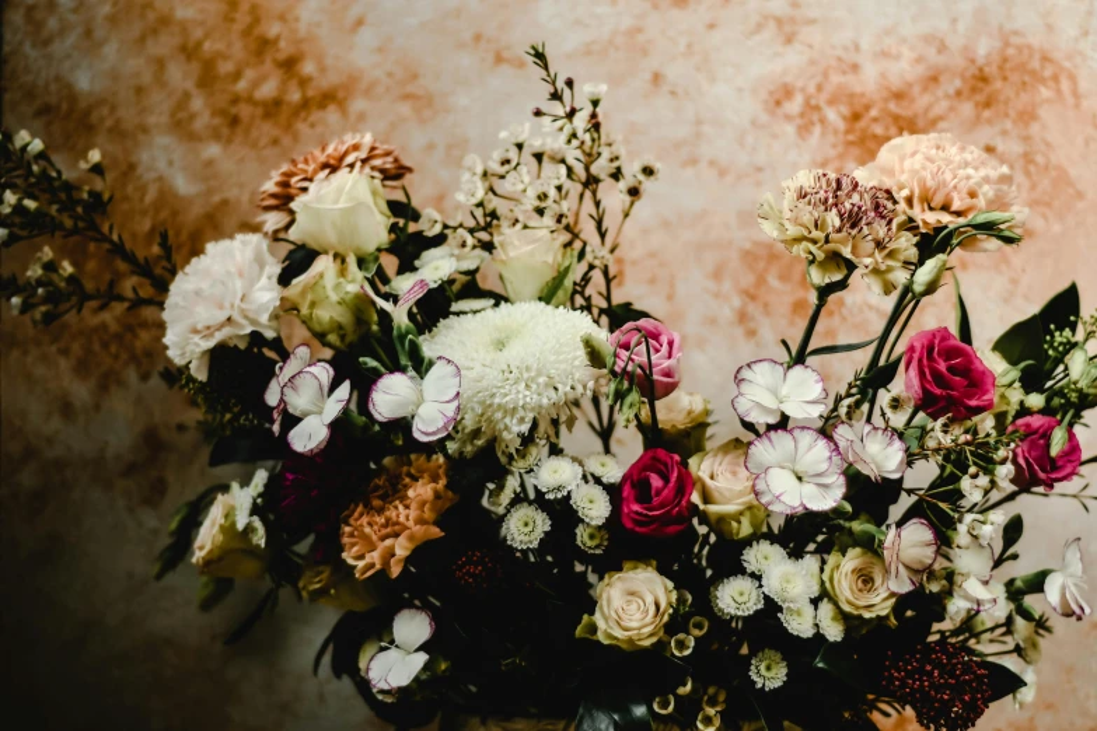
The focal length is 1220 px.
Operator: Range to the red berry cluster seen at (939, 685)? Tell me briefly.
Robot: In camera coordinates, the red berry cluster seen at (939, 685) has a depth of 548 millimetres.
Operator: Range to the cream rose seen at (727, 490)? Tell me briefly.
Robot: In camera coordinates, the cream rose seen at (727, 490) has a depth of 572 millimetres.
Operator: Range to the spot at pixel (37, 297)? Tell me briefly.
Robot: In camera coordinates, the spot at pixel (37, 297) has a depth of 766 millimetres.
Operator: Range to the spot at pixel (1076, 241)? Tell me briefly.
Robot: In camera coordinates, the spot at pixel (1076, 241) has a depth of 748 millimetres.
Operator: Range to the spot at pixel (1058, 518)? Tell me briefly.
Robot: In camera coordinates, the spot at pixel (1058, 518) has a depth of 740 millimetres.
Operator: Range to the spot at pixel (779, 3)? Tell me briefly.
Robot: In camera coordinates, the spot at pixel (779, 3) has a depth of 783 millimetres.
